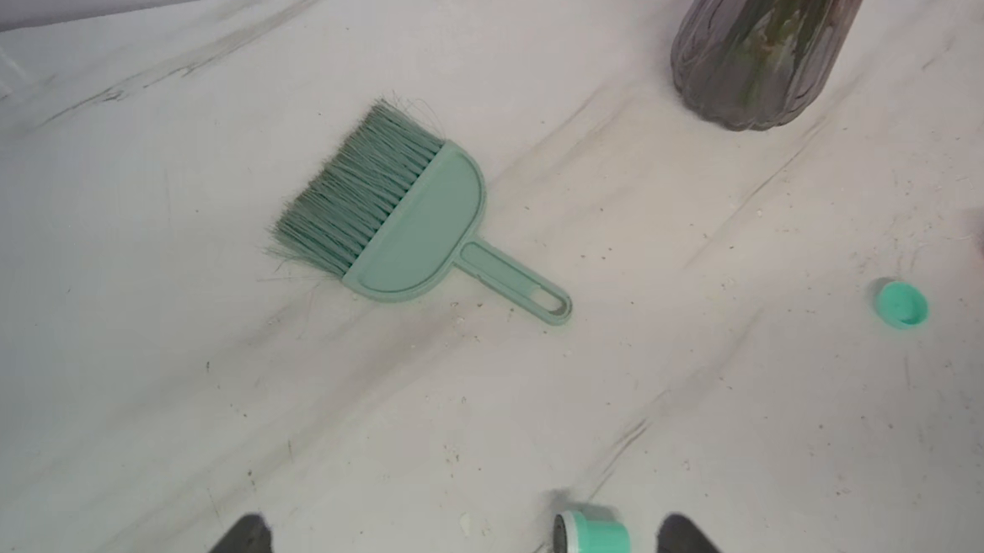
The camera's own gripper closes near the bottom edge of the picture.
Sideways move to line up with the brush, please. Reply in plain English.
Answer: Relative to the jaws, the side-to-side position of the brush is 6.1cm to the left.
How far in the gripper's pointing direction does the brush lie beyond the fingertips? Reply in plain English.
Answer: Along the tool axis, the brush sits beyond the tool tip by 27.6cm.
